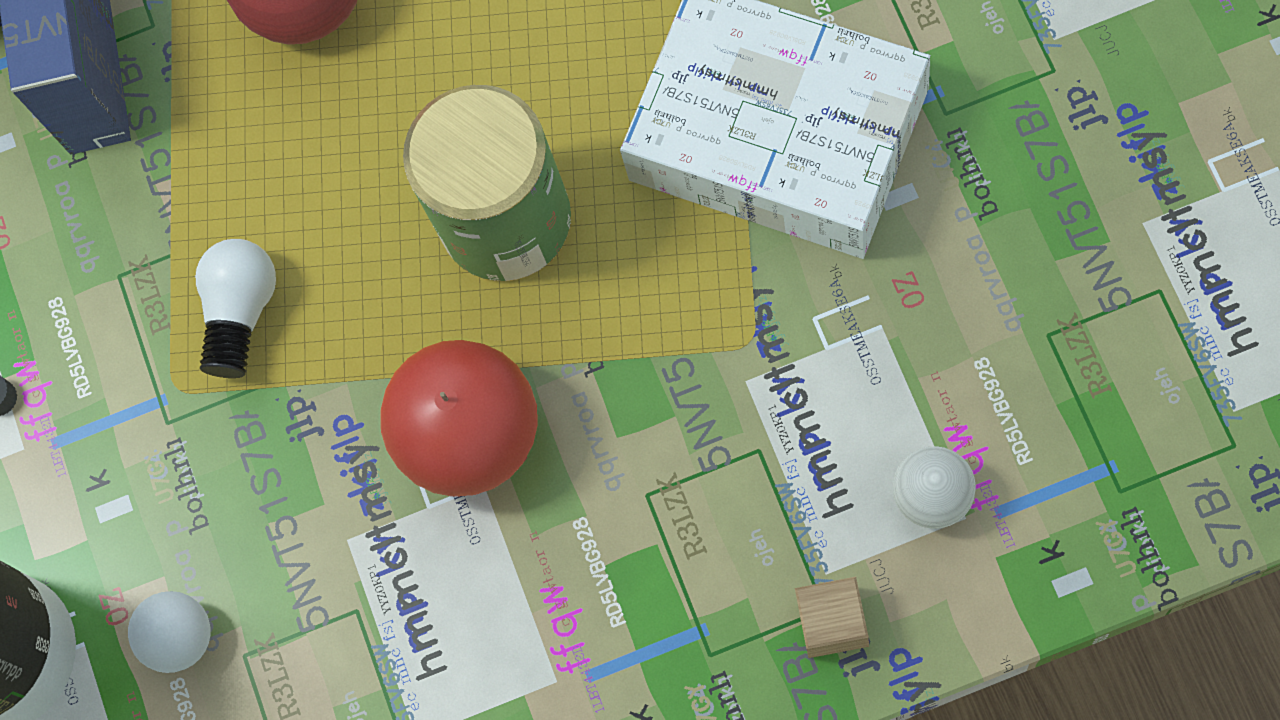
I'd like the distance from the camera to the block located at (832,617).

approximately 1.18 meters

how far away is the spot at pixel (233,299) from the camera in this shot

approximately 1.25 meters

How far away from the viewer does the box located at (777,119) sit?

approximately 1.24 meters

